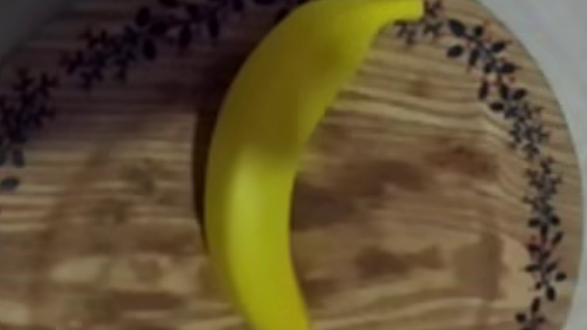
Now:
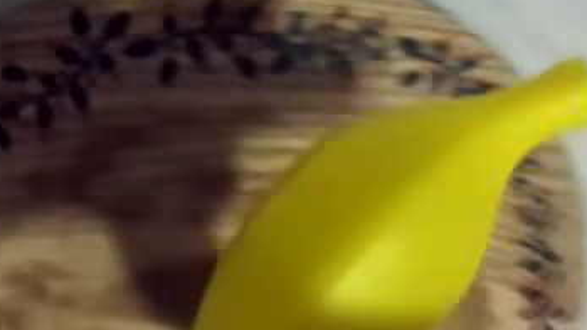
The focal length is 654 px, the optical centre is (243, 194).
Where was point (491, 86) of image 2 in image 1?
[513, 67]
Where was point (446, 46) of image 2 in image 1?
[482, 30]
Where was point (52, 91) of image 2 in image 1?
[195, 19]
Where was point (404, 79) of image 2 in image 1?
[449, 51]
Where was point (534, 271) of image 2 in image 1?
[535, 227]
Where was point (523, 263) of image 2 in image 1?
[527, 219]
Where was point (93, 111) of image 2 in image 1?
[221, 40]
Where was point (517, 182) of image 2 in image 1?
[530, 150]
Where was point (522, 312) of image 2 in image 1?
[528, 267]
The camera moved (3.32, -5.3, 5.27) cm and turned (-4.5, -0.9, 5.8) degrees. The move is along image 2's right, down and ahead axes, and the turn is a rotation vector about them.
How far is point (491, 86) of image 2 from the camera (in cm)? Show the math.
Match in image 1: (513, 67)
Lens distortion: too large to triangulate
Depth ≈ 21.1 cm
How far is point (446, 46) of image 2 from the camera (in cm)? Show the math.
Match in image 1: (482, 30)
Lens distortion: too large to triangulate
Depth ≈ 20.2 cm
